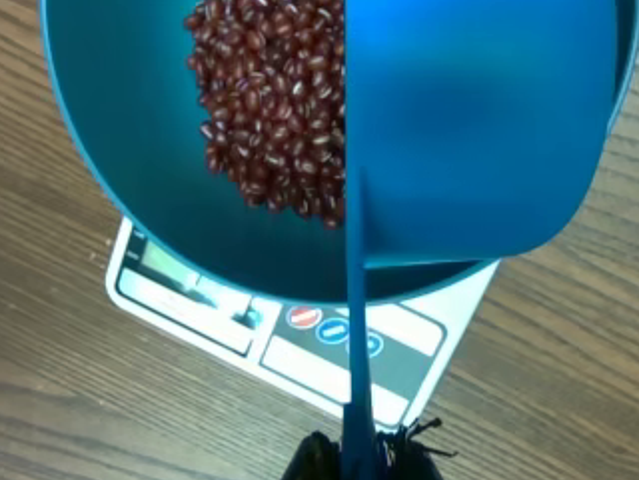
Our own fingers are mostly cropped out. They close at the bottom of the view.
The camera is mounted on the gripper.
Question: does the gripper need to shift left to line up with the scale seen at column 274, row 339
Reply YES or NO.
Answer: YES.

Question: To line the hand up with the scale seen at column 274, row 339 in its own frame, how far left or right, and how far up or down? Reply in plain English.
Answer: Aligning the claw with the scale seen at column 274, row 339 in the end effector's frame takes 0.048 m left and 0.087 m down.

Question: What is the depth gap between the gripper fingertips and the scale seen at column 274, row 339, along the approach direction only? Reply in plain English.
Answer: In the gripper's forward direction, the gap from the tips to the scale seen at column 274, row 339 measures 0.165 m.

